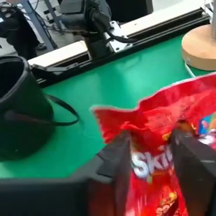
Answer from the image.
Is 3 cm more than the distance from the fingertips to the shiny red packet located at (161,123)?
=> Yes
